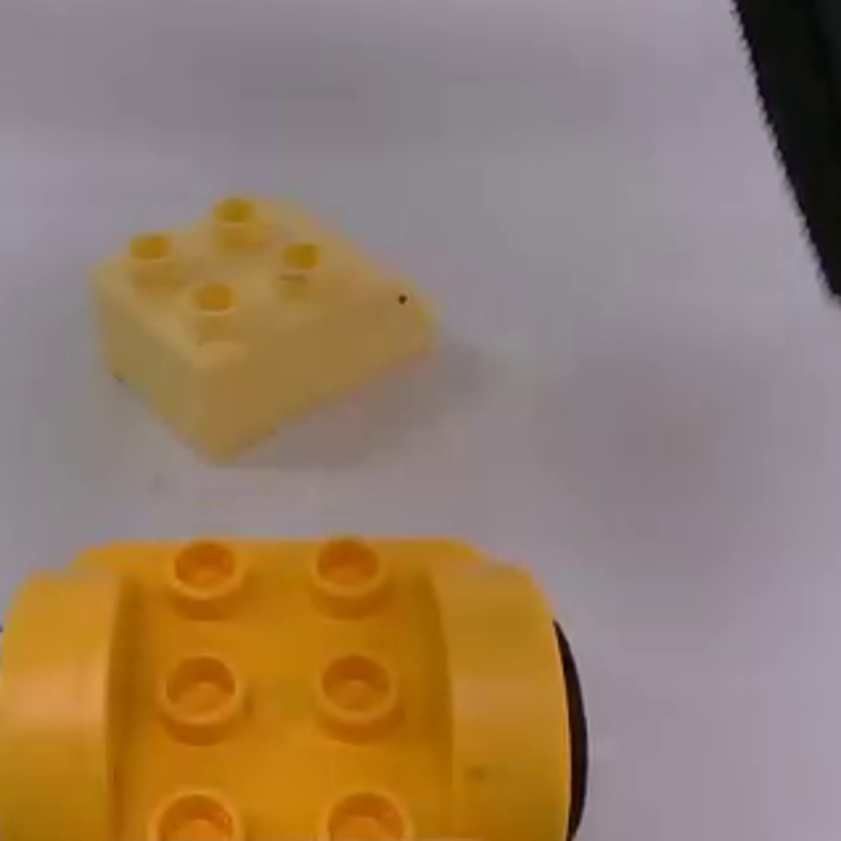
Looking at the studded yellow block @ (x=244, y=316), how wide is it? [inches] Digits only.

1.7

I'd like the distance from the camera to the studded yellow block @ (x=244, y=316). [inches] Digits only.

6.1

